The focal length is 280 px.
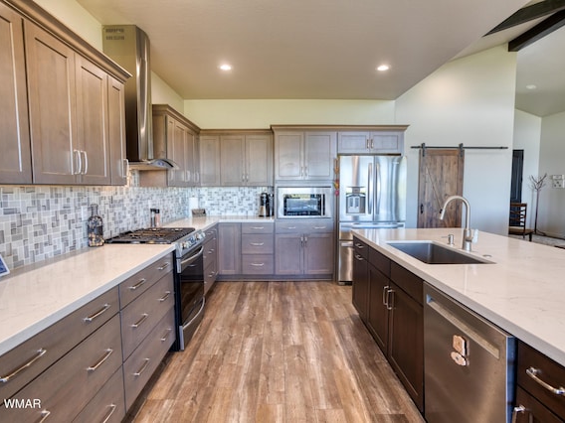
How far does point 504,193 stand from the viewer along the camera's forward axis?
5.35 metres

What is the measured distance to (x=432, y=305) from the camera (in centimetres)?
145

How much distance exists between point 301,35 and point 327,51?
0.43m

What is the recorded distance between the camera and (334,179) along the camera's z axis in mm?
4106

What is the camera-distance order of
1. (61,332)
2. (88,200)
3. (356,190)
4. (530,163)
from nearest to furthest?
(61,332) → (88,200) → (356,190) → (530,163)

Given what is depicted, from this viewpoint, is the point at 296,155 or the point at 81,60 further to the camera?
the point at 296,155

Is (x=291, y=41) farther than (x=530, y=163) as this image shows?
No

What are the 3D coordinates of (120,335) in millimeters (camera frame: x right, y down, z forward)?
(-853, 653, 1468)

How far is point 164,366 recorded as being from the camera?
7.09ft

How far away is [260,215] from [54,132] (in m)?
3.20

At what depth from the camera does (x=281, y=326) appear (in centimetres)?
280

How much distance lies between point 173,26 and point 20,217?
1864mm

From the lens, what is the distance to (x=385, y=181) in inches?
155

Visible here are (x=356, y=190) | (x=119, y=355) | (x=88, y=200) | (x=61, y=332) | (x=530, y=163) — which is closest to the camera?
(x=61, y=332)

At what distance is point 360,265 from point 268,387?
1.35 meters

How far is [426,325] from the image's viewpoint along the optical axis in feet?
4.96

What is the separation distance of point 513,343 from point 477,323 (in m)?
0.15

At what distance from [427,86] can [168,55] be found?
4.52 meters

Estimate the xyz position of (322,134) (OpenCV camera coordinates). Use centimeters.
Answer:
(59, -112, 409)

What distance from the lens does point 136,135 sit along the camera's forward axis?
238cm

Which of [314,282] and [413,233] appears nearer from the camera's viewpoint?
[413,233]

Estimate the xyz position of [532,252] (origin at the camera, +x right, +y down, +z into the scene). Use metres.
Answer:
(1.68, 0.28, 1.90)

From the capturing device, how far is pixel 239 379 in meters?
2.02
